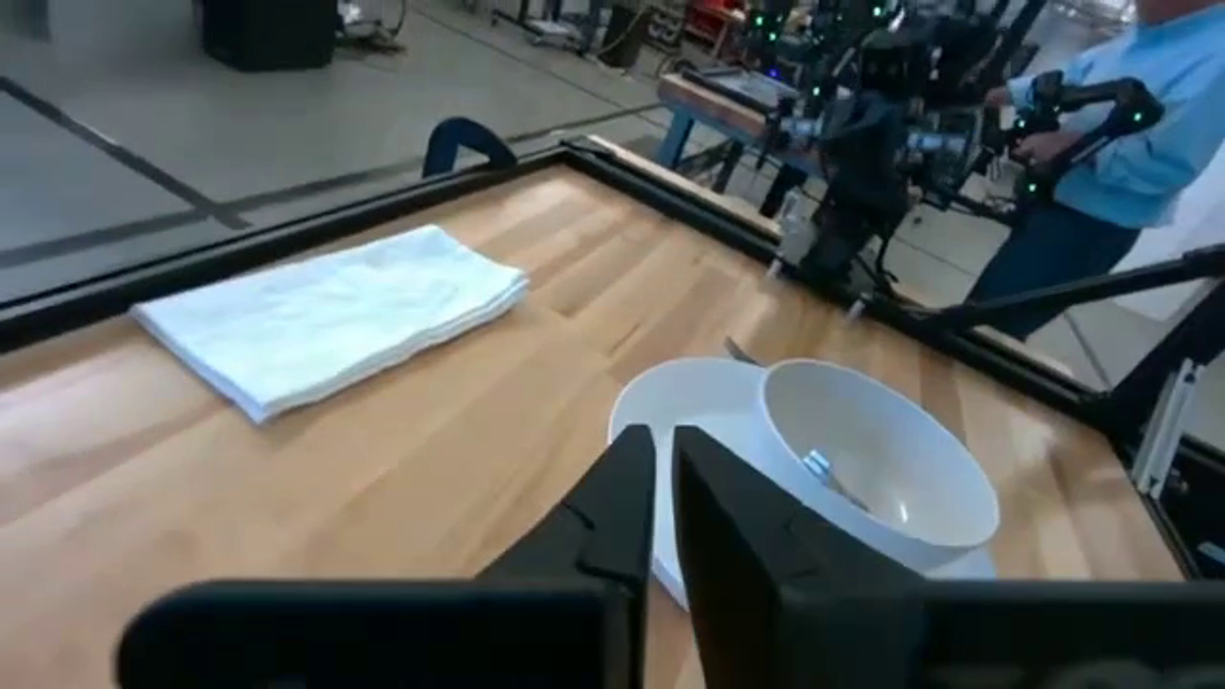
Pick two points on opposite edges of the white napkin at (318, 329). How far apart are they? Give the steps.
Physical size ≈ 23.9 cm
Opposite edges: (188, 366), (522, 274)
Size in the image = √((522 − 188)² + (366 − 274)²) = 346 px
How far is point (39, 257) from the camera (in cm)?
156.4
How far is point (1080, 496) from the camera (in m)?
0.57
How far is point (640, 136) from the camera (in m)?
3.98
